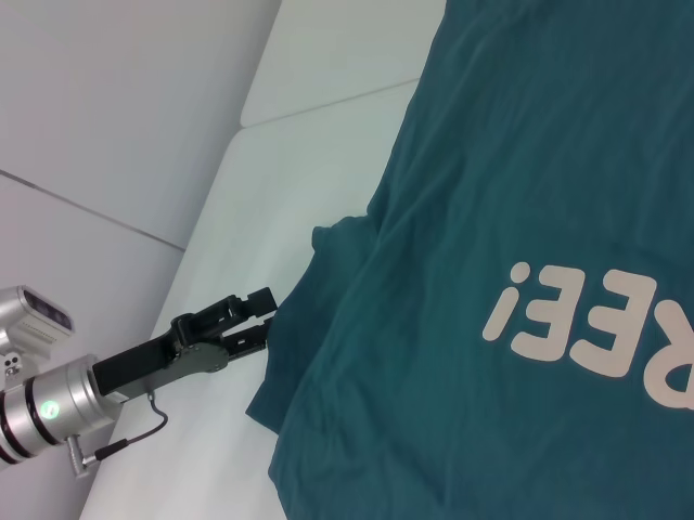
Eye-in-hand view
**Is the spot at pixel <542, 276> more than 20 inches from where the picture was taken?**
no

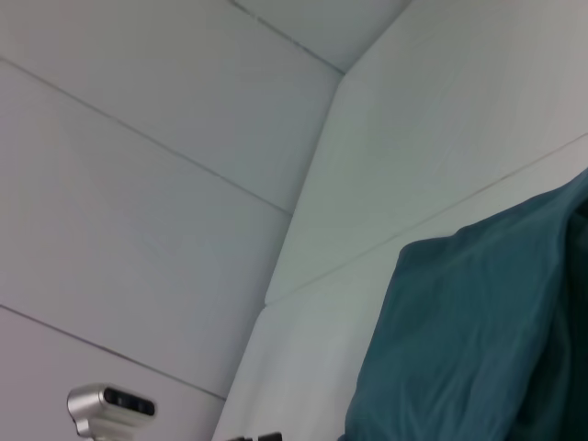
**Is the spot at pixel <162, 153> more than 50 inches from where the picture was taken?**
no

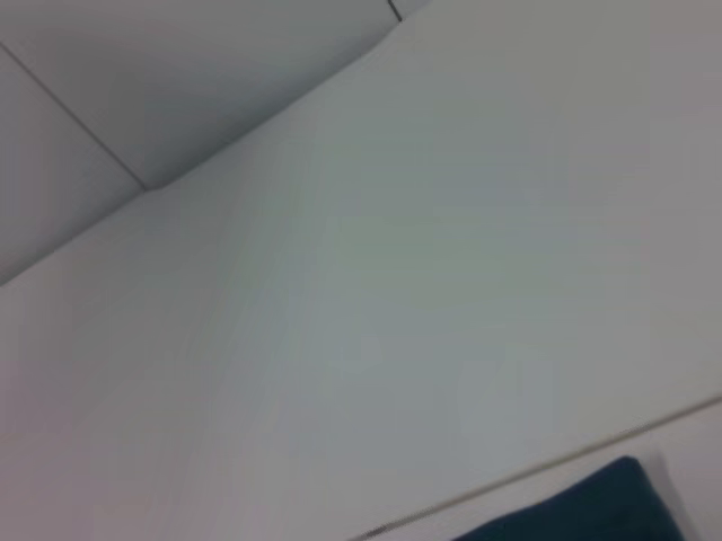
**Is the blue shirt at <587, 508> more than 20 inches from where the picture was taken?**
no

